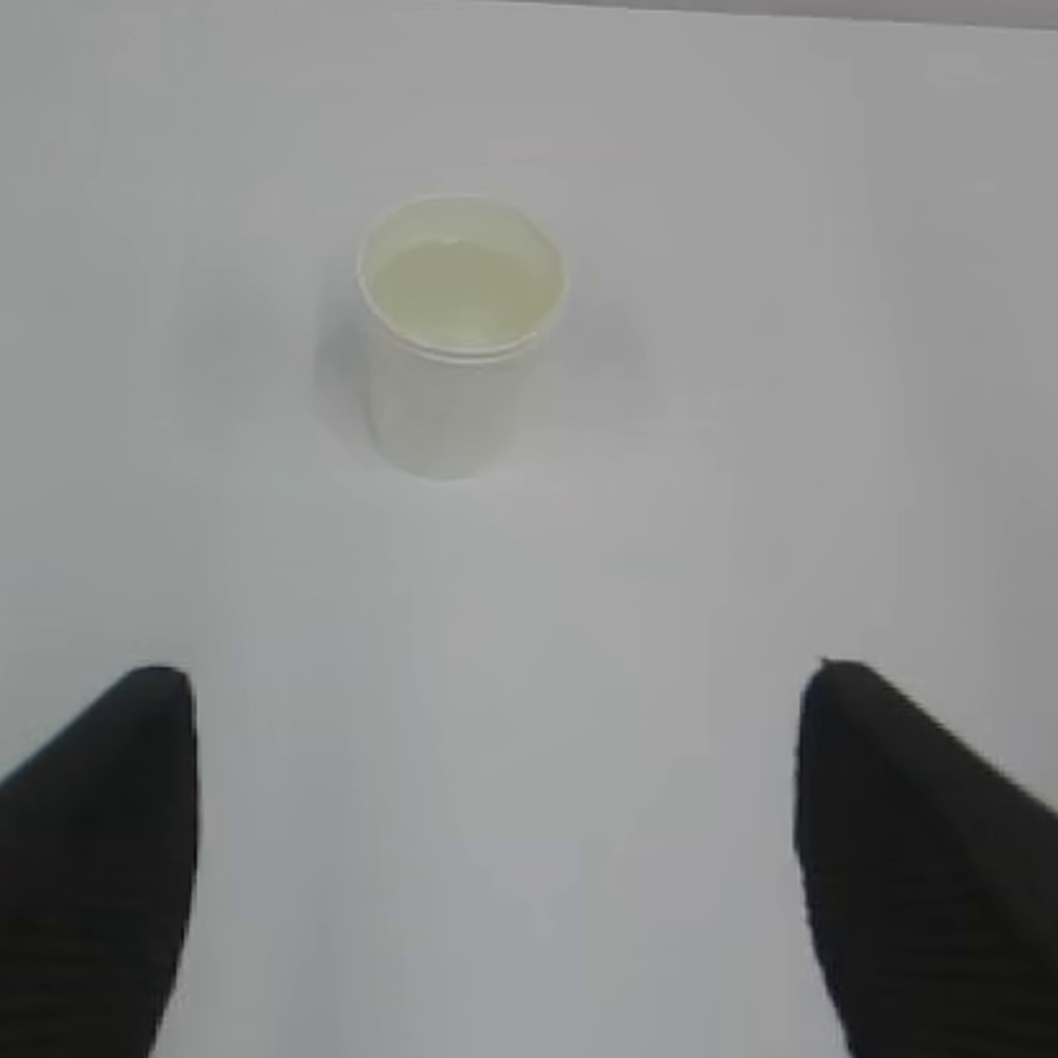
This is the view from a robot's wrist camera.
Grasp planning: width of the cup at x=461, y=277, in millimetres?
56 mm
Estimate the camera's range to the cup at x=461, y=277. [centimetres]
44.6 cm
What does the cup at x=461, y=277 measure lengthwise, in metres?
0.100 m
